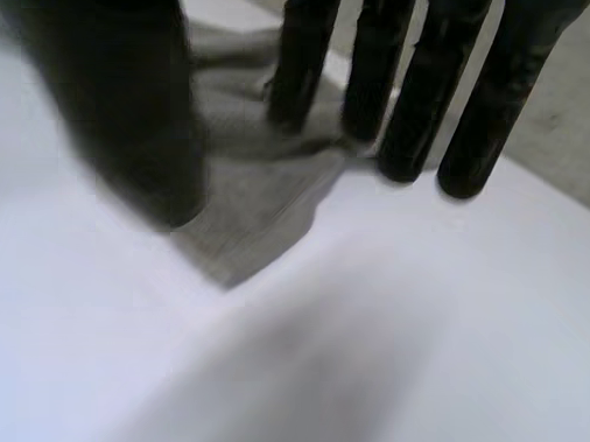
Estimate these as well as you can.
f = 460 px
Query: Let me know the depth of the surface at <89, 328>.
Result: 21.3 centimeters.
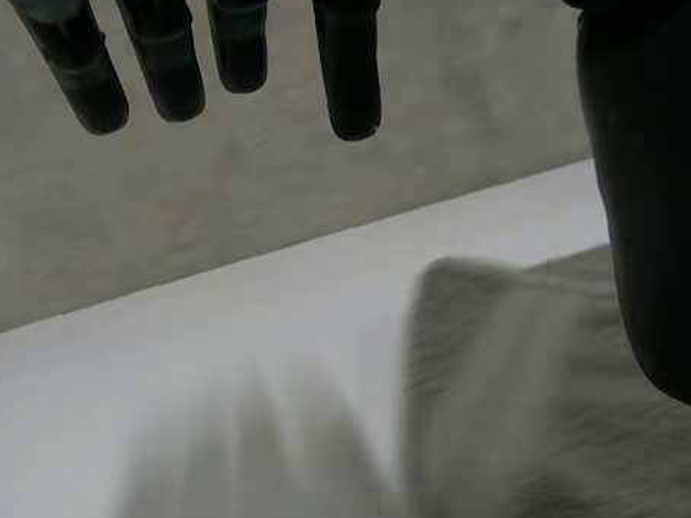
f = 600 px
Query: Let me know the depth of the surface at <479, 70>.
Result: 59.1 centimeters.
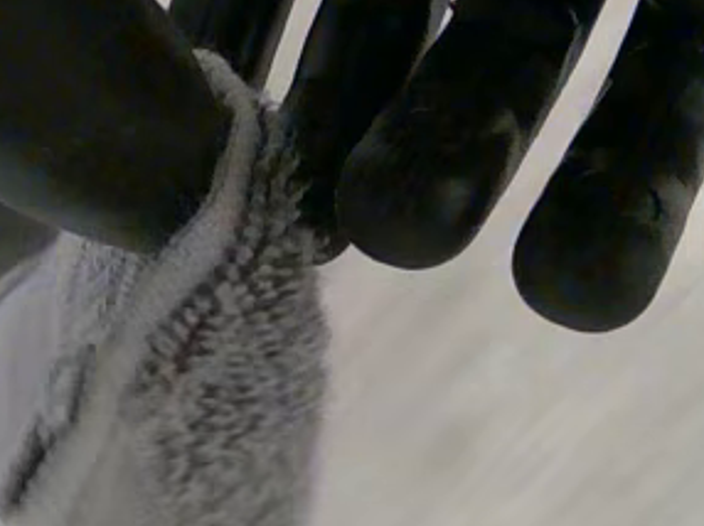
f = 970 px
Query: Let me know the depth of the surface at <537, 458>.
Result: 54.8 centimeters.
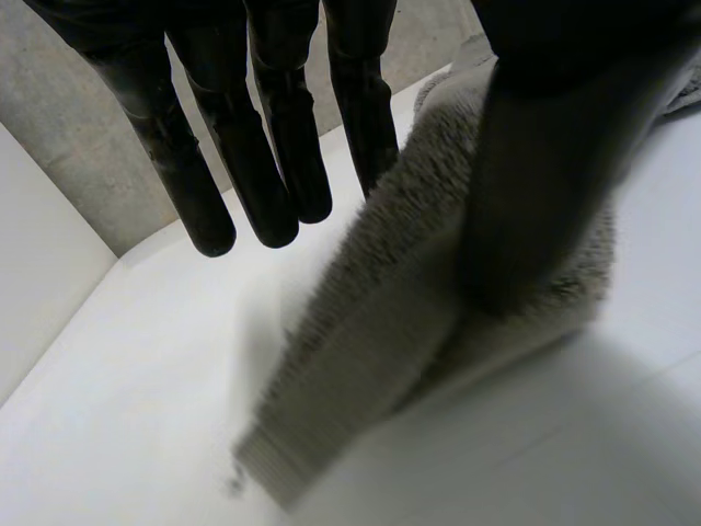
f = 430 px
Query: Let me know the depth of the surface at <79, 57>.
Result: 49.7 centimeters.
